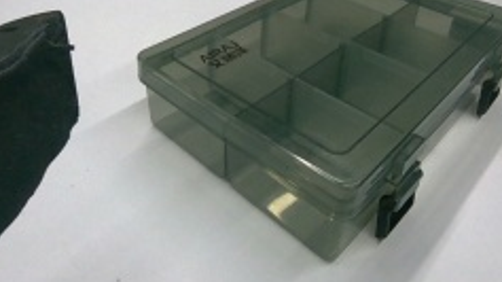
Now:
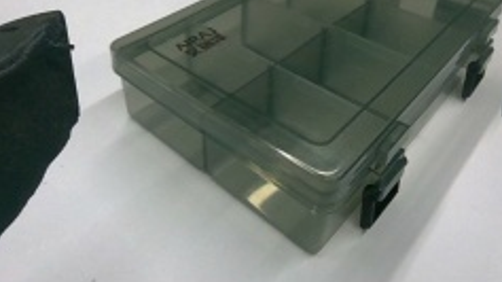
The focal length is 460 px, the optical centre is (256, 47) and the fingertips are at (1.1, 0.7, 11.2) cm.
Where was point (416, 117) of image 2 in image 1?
[431, 131]
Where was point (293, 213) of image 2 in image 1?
[310, 220]
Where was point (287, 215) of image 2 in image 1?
[304, 222]
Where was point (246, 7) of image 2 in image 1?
[266, 22]
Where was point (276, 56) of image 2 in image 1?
[296, 69]
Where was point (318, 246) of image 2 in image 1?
[335, 254]
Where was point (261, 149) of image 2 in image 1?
[281, 157]
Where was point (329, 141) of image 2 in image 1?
[347, 151]
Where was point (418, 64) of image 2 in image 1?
[433, 80]
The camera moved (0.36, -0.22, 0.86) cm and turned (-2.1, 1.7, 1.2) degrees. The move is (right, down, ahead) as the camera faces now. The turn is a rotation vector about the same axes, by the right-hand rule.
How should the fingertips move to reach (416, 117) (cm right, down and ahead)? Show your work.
Same point in image 1: (431, 131)
Lens distortion: small
Without the rotation = (431, 131) rotated by (2.1, -1.7, -1.2) degrees = (416, 109)
Parallax in y = 109 - 117 = -8 px, too small to triangulate
Depth: about 20.5 cm
Right of the camera = (x - centre x) * depth / focal length = (416 - 256) * 20.5 / 460 = 7.1 cm
Down from the camera = (y - centre y) * depth / focal length = (117 - 47) * 20.5 / 460 = 3.1 cm
Offset = (right, down, depth) - fingertips = (7.1, 3.1, 20.5) - (1.1, 0.7, 11.2) = (6.0, 2.4, 9.3) cm
Between the fingers? no
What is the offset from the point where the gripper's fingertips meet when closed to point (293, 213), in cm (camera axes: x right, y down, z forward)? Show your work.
Same point in image 1: (310, 220)
Lens distortion: small
Without the rotation = (310, 220) rotated by (2.1, -1.7, -1.2) degrees = (299, 200)
Parallax in y = 200 - 213 = -13 px
Pixels from centre = 200 - 47 = 153 px
Depth = (focal length * move down - pixels from centre * move ahead) / parallax = (460 * (-0.22) - 153 * 0.86) / (-13) = (-101.2 - 131.58) / (-13) = -232.78 / (-13) = 17.9 cm
Right of the camera = (x - centre x) * depth / focal length = (293 - 256) * 17.9 / 460 = 1.4 cm
Down from the camera = (y - centre y) * depth / focal length = (213 - 47) * 17.9 / 460 = 6.5 cm
Offset = (right, down, depth) - fingertips = (1.4, 6.5, 17.9) - (1.1, 0.7, 11.2) = (0.3, 5.8, 6.7) cm
Between the fingers? no
